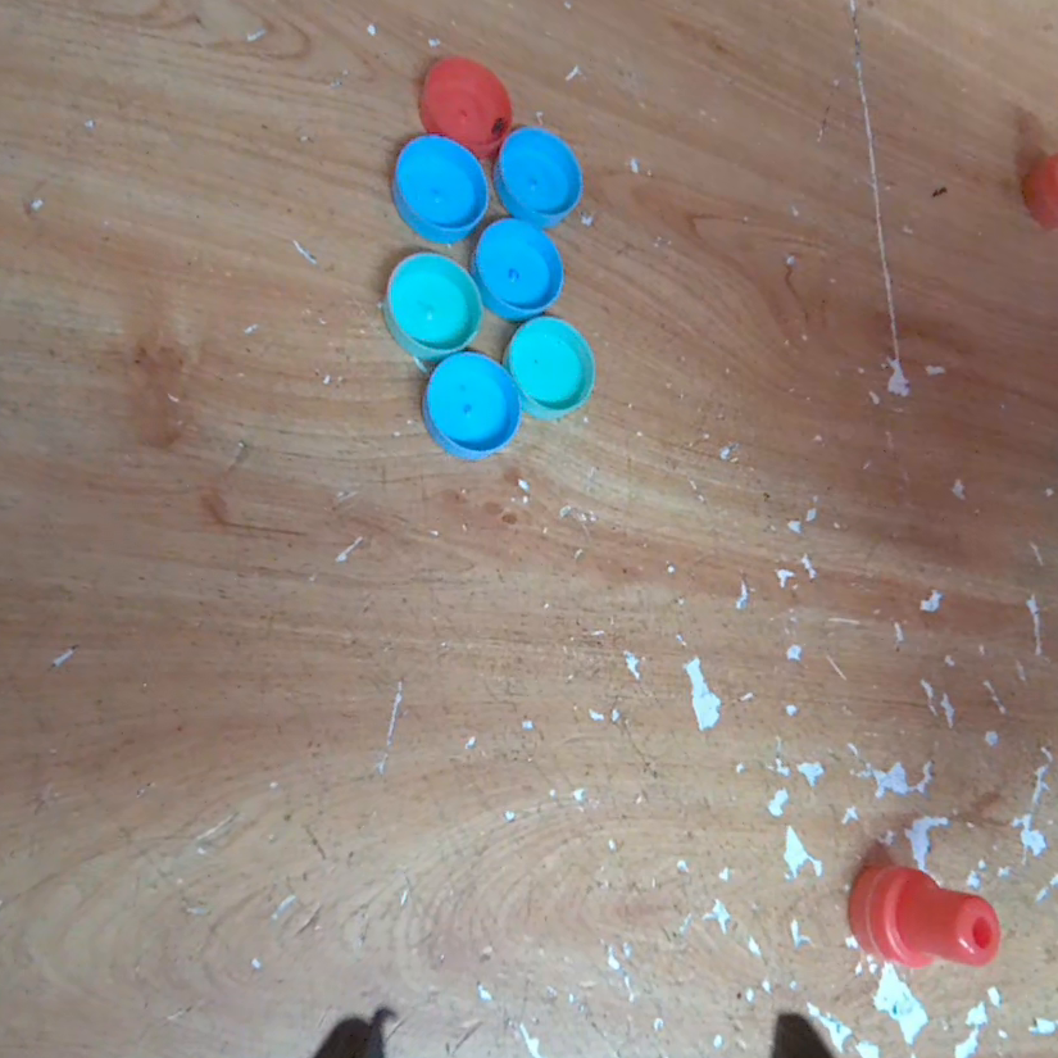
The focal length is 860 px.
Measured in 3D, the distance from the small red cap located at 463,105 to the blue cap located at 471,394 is 8.3 centimeters.
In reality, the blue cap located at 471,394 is 2.8 centimeters wide.
